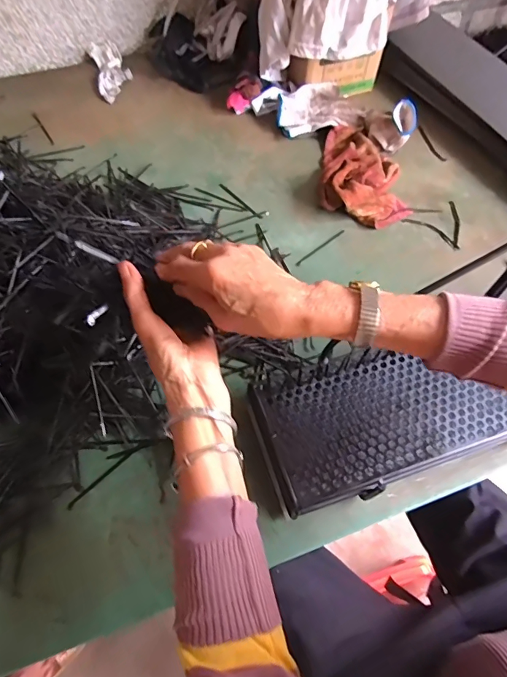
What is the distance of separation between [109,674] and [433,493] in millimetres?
817

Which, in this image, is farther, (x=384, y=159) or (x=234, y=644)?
(x=384, y=159)

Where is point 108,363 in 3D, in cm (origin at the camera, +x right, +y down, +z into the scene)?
(-18.4, 3.2, 52.4)

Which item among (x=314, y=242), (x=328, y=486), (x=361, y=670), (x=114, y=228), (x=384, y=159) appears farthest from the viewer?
(x=384, y=159)

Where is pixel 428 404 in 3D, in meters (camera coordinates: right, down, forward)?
(0.193, 0.073, 0.456)

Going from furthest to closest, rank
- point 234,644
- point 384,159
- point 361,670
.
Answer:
point 384,159
point 361,670
point 234,644

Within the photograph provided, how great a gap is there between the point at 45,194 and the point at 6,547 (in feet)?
1.73

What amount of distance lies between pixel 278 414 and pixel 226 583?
0.629 ft

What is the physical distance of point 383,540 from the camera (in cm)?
100.1

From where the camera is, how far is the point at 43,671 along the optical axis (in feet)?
2.74

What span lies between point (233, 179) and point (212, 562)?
63.4 centimetres

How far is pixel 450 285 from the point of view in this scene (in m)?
0.65

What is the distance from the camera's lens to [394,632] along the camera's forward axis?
0.47 meters

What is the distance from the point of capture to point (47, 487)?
482 mm

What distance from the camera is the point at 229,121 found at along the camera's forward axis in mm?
821

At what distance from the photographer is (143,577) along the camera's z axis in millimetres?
451

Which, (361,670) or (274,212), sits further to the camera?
(274,212)

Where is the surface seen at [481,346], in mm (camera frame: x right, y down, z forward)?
(173, 6, 313)

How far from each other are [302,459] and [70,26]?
0.98 m

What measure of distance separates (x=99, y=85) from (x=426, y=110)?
66.3cm

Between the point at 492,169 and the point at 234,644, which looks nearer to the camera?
the point at 234,644

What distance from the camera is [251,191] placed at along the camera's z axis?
0.73 meters

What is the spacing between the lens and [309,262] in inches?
25.96
